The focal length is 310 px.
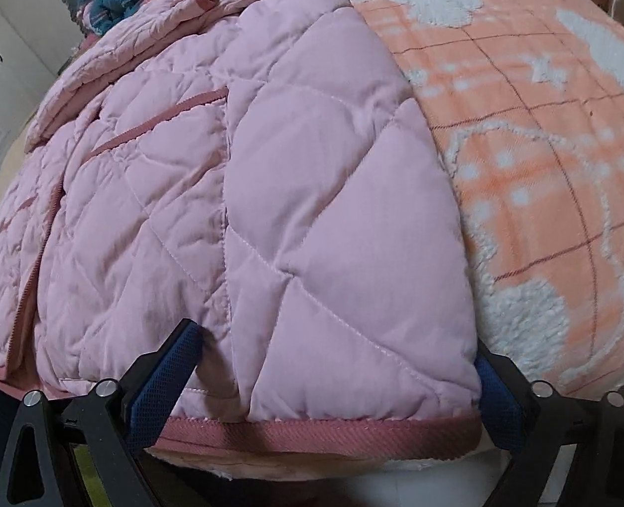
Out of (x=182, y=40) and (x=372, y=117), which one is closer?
(x=372, y=117)

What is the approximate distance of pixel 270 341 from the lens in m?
0.100

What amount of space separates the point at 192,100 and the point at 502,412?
0.211 meters

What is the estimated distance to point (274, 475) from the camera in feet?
0.338

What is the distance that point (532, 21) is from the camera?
0.143 meters

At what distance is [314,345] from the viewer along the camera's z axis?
0.092m

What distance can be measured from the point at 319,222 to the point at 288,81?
0.263 feet

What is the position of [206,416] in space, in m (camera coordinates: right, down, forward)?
(-0.042, 0.064, 0.103)

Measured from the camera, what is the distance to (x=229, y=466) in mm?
105

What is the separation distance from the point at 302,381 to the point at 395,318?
3.5 centimetres

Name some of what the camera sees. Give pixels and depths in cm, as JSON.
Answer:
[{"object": "orange-and-white blanket", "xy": [575, 152], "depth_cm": 10.5}]

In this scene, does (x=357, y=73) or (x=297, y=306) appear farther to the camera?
(x=357, y=73)

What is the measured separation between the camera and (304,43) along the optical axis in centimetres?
14.2

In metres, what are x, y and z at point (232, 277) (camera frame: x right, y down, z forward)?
(-0.030, 0.009, 0.112)

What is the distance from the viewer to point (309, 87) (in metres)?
0.125

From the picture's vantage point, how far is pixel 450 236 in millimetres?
89

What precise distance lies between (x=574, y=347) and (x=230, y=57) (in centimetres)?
24.6

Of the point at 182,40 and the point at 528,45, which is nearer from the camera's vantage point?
the point at 528,45
